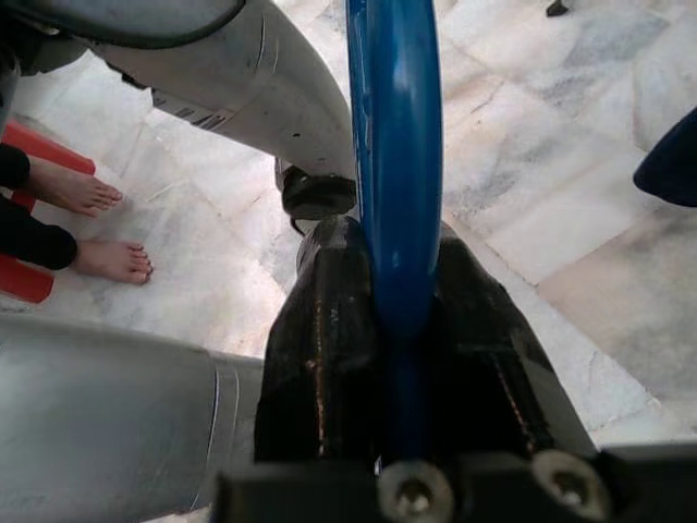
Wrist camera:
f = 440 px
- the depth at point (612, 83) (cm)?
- Estimated at 81.5 centimeters.
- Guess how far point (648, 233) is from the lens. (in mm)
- 717 millimeters from the camera.
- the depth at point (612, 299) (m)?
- I'd say 0.697 meters.
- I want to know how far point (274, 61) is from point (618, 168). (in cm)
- ~71.2 centimeters
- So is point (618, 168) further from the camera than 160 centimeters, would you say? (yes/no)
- no
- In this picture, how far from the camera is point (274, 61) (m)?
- That's 0.264 meters.
